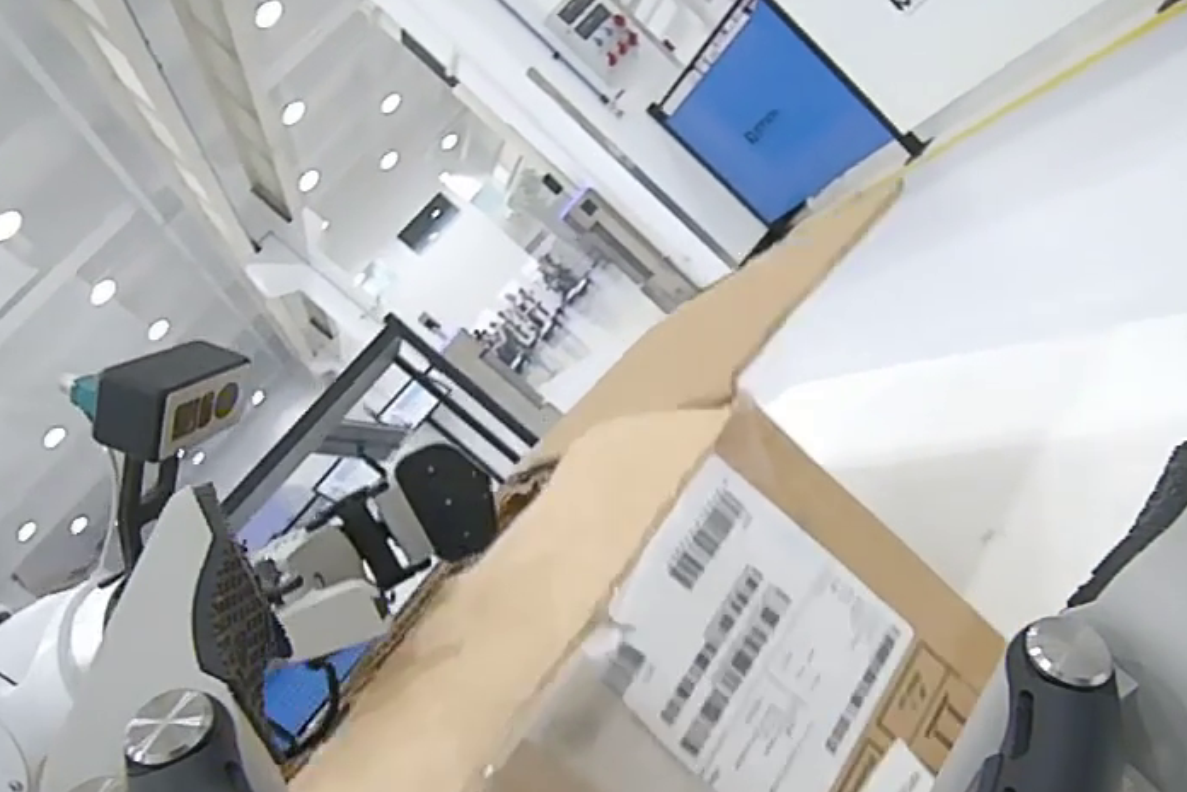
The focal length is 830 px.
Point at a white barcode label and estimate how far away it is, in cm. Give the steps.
Pixel: (766, 683)
Edges: (672, 750), (831, 556)
Size in pixels = √((831 − 672)² + (750 − 556)²) = 251 px
Physical size ≈ 7.4 cm
Depth = focal length × physical size / size in pixels = 830 × 7.4 / 251 = 24.5 cm
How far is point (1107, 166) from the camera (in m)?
2.154
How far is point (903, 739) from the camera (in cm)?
25.9
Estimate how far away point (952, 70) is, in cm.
351.0
